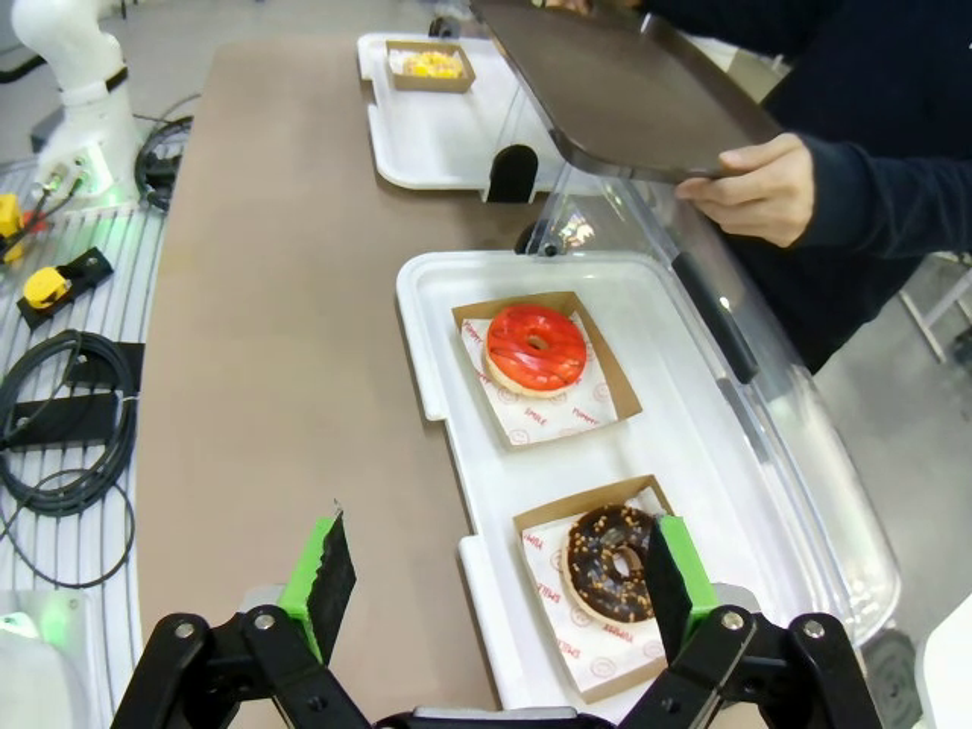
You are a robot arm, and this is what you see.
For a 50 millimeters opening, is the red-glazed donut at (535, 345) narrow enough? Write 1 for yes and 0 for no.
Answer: 0
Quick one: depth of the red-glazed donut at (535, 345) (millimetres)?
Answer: It's 478 millimeters away.
